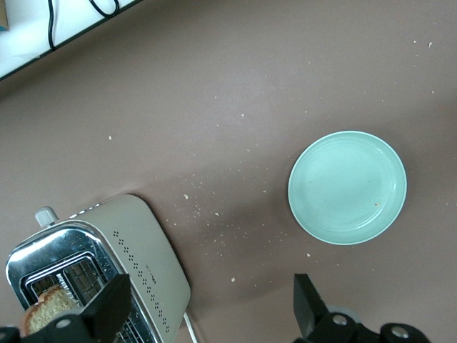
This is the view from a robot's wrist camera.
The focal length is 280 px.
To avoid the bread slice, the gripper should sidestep right.
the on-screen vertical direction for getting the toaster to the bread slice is down
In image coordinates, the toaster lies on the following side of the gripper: left.
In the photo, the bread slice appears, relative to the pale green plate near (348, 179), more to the left.
